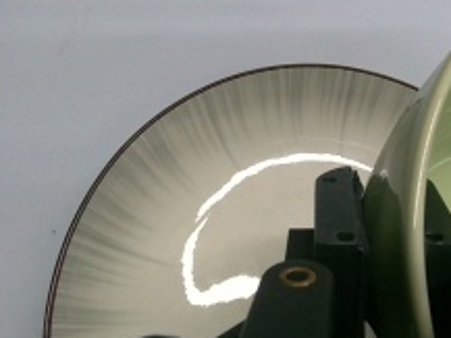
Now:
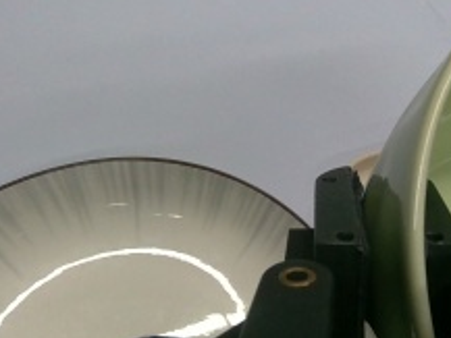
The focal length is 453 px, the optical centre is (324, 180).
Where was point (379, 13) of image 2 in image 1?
out of view
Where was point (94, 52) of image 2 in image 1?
out of view
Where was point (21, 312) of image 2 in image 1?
[236, 202]
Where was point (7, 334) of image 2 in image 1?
[223, 221]
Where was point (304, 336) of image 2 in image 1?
on the gripper
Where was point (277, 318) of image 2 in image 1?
on the gripper
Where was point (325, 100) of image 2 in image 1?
out of view
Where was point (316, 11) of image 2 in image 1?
out of view
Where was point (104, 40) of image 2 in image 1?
out of view
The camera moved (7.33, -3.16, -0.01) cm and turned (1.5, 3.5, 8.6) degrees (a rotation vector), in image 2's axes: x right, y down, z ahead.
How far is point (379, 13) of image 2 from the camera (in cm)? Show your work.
Same point in image 1: out of view, so can't triangulate
Depth ≈ 31.1 cm
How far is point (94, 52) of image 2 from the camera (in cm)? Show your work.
Same point in image 1: out of view, so can't triangulate
Depth ≈ 23.8 cm
